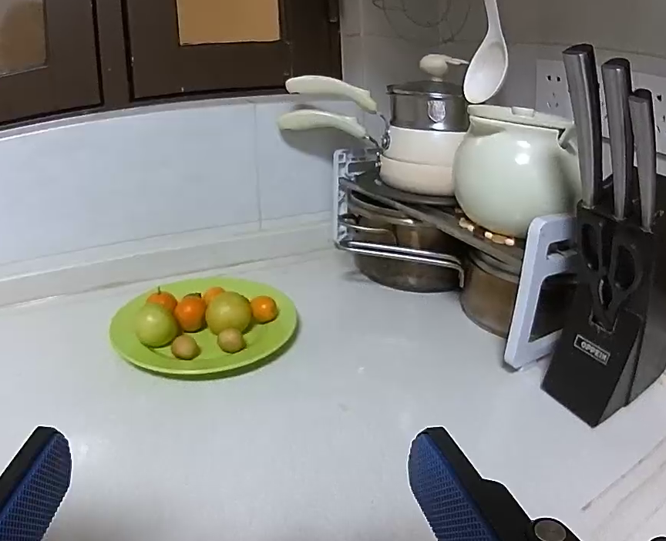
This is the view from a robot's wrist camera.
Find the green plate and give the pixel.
column 280, row 339
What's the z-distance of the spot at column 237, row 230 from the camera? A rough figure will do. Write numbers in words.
seventy-three centimetres
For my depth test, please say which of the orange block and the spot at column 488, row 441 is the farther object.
not visible
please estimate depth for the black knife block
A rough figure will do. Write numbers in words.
thirty-nine centimetres
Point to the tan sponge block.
no tan sponge block visible
